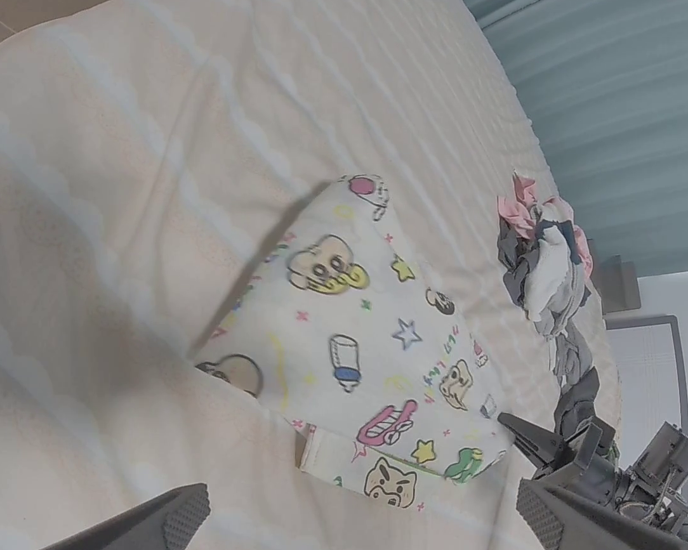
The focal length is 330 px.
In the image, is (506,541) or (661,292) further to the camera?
(661,292)

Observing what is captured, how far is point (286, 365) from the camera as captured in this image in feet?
0.569

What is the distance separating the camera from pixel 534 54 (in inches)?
40.50

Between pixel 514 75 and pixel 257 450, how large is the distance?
1498 mm

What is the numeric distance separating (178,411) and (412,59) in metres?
0.568

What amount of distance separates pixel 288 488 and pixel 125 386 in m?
0.123

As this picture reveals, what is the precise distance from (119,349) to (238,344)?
0.209 feet

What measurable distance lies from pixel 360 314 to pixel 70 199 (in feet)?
0.597

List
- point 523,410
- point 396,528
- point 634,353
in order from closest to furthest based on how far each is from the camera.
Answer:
point 396,528 → point 523,410 → point 634,353

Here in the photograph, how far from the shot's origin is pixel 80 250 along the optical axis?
147mm

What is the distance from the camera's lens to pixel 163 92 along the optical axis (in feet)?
0.664

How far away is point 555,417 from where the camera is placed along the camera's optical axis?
0.656 metres

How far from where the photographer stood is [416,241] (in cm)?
36.8

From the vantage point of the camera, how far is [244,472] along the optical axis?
6.84 inches

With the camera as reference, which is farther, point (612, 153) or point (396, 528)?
point (612, 153)

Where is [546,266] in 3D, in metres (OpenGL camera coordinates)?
(0.363, 0.024, -0.535)

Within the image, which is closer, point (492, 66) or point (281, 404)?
point (281, 404)

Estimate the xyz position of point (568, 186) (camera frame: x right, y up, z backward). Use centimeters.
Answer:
(107.8, 46.7, -140.2)

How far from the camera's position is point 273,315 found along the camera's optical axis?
0.178 metres

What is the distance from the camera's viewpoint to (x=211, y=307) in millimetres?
192

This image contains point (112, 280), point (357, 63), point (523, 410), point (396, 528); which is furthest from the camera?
point (523, 410)

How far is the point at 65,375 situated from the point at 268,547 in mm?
162

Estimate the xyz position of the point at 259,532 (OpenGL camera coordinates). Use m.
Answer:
(-0.056, -0.161, -0.168)
